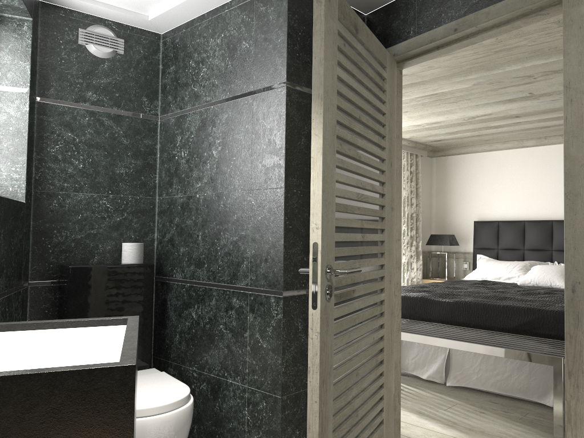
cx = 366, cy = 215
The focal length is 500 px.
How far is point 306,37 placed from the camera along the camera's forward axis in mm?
2800

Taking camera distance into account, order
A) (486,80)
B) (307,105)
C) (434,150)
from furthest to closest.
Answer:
(434,150)
(486,80)
(307,105)

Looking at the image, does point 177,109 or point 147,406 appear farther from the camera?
point 177,109

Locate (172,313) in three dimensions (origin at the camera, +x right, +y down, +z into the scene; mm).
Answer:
(-1293, 657, 3316)

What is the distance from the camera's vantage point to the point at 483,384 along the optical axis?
4.39 metres

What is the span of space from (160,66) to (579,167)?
2902mm

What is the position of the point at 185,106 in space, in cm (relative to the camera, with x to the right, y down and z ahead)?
(-120, -72, 331)

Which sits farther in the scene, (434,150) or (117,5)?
(434,150)

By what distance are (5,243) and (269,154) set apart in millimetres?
1370

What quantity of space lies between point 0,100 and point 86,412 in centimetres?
244

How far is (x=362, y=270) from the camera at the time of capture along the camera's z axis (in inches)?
98.7

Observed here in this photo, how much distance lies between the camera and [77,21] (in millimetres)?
3198

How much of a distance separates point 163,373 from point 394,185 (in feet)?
5.86

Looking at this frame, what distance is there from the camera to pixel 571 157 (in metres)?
2.11

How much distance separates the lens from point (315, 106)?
203 cm

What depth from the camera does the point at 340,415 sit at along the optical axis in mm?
2178

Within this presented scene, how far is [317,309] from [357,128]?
0.90m

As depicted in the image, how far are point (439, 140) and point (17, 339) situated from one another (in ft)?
20.3

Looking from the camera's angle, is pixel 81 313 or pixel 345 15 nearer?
pixel 345 15

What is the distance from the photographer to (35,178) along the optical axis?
9.93ft

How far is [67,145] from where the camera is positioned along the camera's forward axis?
315 cm

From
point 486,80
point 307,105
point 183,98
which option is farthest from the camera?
point 486,80

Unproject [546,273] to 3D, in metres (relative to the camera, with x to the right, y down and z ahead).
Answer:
(2.18, 0.70, 6.03)
